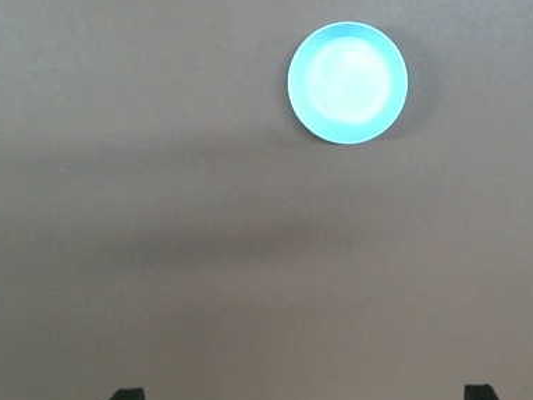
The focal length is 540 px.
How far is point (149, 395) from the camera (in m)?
0.694
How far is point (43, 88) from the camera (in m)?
0.596
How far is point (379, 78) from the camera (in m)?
0.571
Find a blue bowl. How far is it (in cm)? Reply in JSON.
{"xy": [348, 81], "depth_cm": 57.4}
